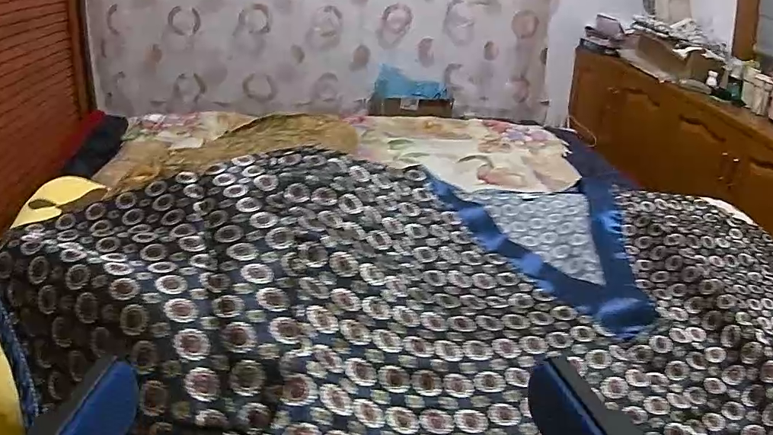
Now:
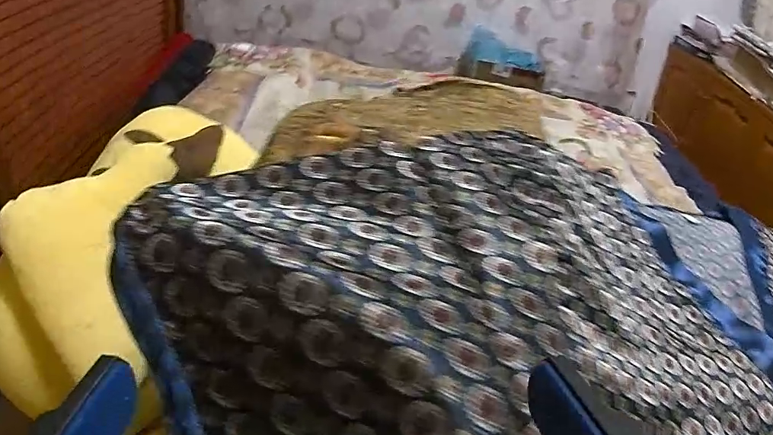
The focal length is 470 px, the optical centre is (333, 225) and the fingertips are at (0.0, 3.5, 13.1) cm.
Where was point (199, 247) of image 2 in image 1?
[22, 257]
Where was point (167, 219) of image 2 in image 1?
[7, 242]
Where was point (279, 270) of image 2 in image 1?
[65, 264]
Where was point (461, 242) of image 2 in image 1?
[215, 236]
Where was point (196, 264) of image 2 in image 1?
[21, 269]
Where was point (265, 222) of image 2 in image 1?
[74, 240]
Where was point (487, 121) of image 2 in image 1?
[292, 144]
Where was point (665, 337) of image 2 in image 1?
[462, 301]
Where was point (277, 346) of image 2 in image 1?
[66, 314]
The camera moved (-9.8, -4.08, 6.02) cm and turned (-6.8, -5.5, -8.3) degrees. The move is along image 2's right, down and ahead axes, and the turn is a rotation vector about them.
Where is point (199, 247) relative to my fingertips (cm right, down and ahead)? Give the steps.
In image 1: (22, 257)
Lens distortion: too large to triangulate
Estimated depth ~ 17.2 cm
Right of the camera ~ -5.1 cm
Down from the camera ~ 0.8 cm
Offset = (right, down, depth) - fingertips = (-5.1, 0.8, 17.2) - (0.0, 3.5, 13.1) = (-5.1, -2.7, 4.1) cm
Between the fingers? no
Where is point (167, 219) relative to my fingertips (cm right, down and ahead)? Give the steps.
In image 1: (7, 242)
Lens distortion: too large to triangulate
Estimated depth ~ 17.8 cm
Right of the camera ~ -6.6 cm
Down from the camera ~ -0.2 cm
Offset = (right, down, depth) - fingertips = (-6.6, -0.2, 17.8) - (0.0, 3.5, 13.1) = (-6.6, -3.7, 4.7) cm
Between the fingers? no
